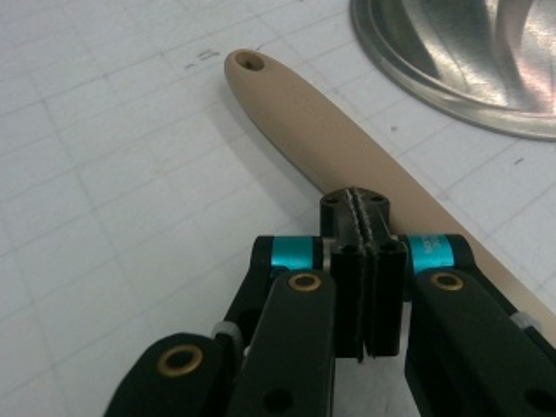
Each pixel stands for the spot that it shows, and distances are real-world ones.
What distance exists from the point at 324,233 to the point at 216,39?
0.115 meters

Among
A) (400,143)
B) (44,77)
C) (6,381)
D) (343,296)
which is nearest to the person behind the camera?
(343,296)

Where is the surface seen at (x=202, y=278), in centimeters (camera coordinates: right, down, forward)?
(-2.1, 2.0, 10.9)

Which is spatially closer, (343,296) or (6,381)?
(343,296)

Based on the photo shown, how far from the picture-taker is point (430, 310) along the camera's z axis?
0.058m

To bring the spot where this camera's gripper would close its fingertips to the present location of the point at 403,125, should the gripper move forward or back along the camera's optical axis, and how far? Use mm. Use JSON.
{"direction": "forward", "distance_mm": 23}

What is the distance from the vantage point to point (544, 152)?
0.124 meters

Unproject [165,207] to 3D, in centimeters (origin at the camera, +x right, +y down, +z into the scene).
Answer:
(-3.5, 0.0, 12.2)

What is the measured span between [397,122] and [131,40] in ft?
0.388

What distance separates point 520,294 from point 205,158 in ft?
0.333

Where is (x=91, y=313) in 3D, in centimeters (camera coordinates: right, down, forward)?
(-5.0, 2.8, 10.6)

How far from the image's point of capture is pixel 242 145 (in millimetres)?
133

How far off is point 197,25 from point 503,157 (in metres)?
0.138

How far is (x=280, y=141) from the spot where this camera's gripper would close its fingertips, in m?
0.036

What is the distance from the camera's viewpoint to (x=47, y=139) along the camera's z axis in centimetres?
14.0

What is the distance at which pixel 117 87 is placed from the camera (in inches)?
5.99

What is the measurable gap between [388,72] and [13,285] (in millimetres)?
145

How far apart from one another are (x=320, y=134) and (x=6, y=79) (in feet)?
0.431

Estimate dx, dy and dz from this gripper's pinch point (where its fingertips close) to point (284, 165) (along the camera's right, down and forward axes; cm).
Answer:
(-1.7, -2.1, 1.6)

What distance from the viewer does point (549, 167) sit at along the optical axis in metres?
0.121

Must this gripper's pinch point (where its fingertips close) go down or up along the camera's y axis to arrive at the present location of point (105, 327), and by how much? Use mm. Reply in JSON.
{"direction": "down", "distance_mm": 25}

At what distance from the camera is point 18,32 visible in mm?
174

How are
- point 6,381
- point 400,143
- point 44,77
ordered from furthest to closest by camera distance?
1. point 44,77
2. point 400,143
3. point 6,381

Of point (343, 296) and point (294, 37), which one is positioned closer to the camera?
point (343, 296)

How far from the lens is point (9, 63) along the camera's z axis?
6.43 inches

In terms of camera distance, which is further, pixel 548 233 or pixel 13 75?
pixel 13 75

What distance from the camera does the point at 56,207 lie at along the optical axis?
4.91 inches
